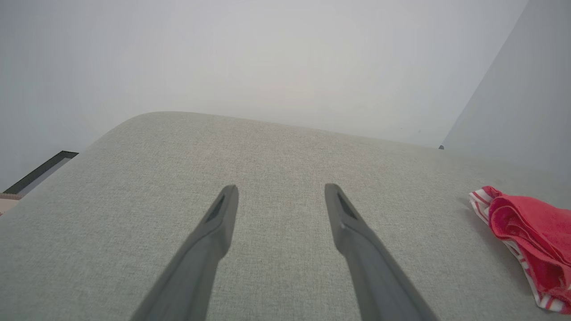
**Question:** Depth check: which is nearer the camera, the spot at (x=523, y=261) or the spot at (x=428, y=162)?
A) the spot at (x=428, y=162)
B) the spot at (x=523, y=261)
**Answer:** B

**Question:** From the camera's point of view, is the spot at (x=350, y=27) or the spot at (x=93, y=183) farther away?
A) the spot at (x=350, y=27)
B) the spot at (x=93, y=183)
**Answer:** A

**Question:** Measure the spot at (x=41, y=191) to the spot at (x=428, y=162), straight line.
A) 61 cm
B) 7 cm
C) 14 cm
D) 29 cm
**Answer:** A

